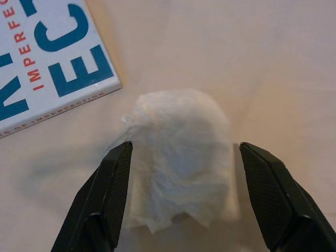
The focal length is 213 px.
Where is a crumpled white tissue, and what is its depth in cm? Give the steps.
Pixel: (178, 156)
Edge pixels: (166, 90), (180, 213)
Size in the image = sqrt((180 - 166)^2 + (213 - 90)^2) = 124 px
Actual size ≈ 6.2 cm
Distance = focal length * actual size / size in the image = 213 * 6.2 / 124 = 10.7 cm
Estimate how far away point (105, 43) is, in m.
0.13
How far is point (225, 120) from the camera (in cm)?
10.1
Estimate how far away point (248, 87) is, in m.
0.12
